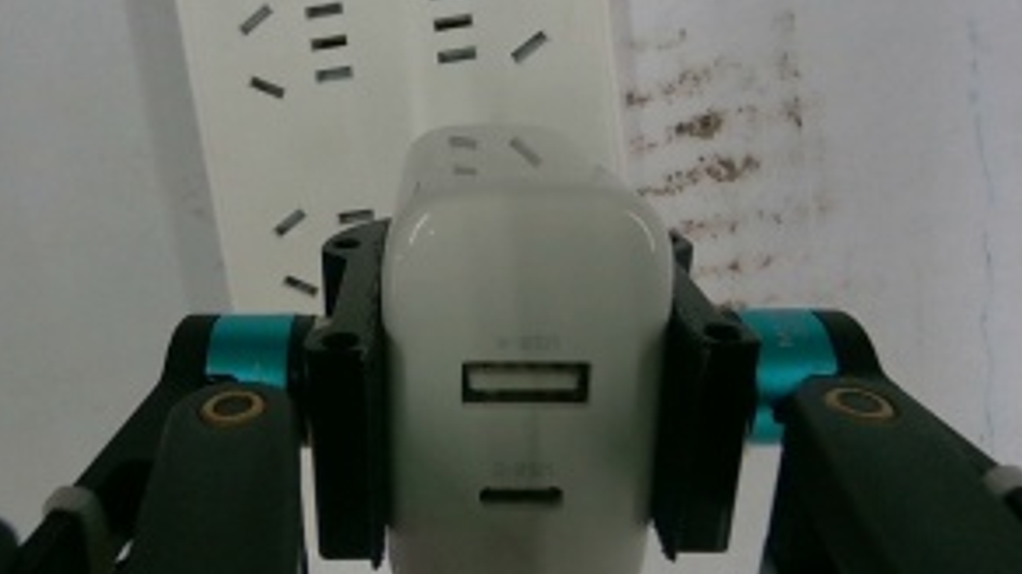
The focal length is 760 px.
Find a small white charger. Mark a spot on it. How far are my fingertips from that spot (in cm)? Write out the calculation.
Where the fingertips would meet: pixel (479, 281), depth ≈ 11.2 cm
Small white charger: pixel (530, 246), depth ≈ 7.9 cm
Ahead = object depth − fingertip depth = 7.9 − 11.2 = -3.3 cm
Right of the fingertips ≈ 0.3 cm
Down from the fingertips ≈ -0.6 cm
Straight-line distance = √(ahead² + right² + down²) = √((-3.3)² + 0.3² + (-0.6)²) = 3.4 cm
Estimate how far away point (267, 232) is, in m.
0.16
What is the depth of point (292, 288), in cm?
16.4
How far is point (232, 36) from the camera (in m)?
0.16
